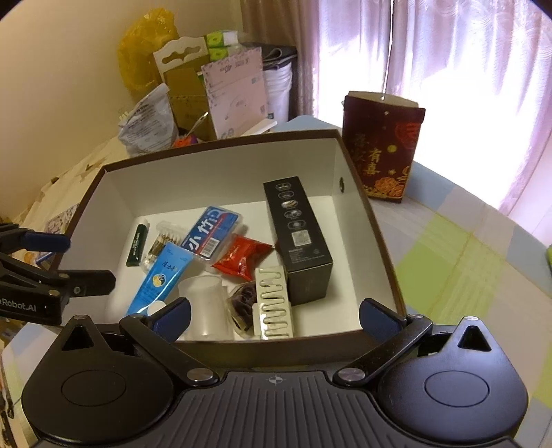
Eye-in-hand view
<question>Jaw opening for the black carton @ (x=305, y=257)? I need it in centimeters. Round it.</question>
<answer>5 centimeters</answer>
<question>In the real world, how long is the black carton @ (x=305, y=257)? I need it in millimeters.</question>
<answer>145 millimeters</answer>
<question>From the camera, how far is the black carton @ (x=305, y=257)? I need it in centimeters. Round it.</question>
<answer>24 centimeters</answer>
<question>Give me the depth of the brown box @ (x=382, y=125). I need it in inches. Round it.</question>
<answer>11 inches</answer>
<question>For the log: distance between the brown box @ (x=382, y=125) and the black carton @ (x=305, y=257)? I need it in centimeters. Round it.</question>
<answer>19 centimeters</answer>
